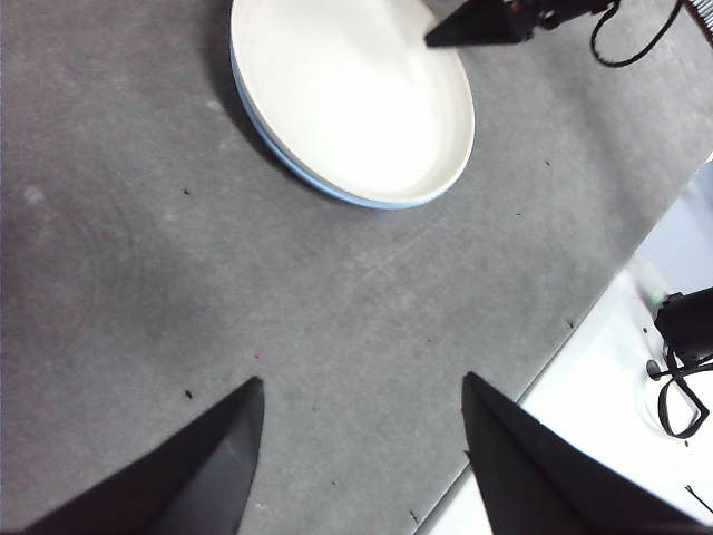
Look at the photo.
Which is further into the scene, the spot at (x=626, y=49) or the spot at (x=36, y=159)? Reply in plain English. The spot at (x=626, y=49) is the more distant one.
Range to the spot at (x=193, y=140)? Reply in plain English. About 32.8 centimeters.
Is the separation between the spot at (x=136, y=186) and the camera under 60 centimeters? yes
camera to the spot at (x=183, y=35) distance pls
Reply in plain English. That's 34.9 centimeters.
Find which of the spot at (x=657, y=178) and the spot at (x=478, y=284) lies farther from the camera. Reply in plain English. Looks like the spot at (x=657, y=178).
